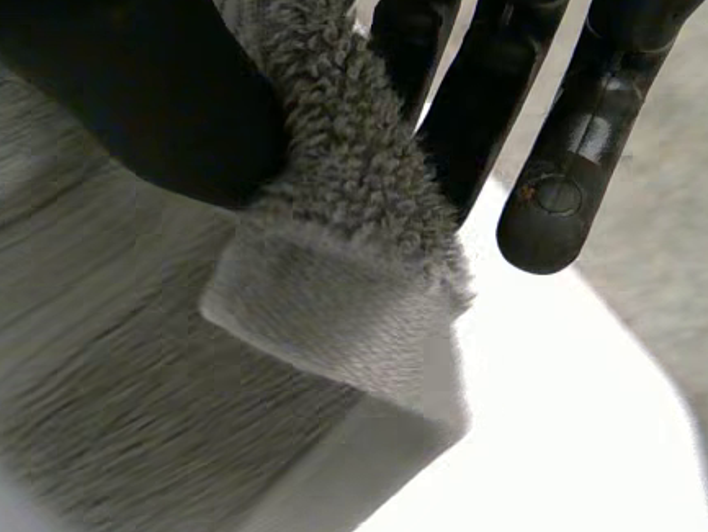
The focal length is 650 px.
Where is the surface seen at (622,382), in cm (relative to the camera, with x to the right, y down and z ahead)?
(22.5, 9.8, 54.6)

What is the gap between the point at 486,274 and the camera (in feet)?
1.634

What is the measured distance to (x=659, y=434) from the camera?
537 millimetres

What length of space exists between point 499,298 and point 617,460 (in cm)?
13.5

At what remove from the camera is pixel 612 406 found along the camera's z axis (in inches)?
19.48

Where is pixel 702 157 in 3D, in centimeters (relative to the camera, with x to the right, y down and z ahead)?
(32.3, -10.0, 60.0)

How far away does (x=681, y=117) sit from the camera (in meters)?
0.596

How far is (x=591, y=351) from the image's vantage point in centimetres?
54.1

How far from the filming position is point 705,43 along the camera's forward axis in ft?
1.873

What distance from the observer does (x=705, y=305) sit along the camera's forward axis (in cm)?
64.0

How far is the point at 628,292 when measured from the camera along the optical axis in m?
0.663

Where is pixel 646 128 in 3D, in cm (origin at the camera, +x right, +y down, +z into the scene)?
(27.6, -13.0, 60.9)

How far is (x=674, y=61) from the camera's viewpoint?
58.1 centimetres

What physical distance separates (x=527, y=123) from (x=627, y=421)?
0.303 meters
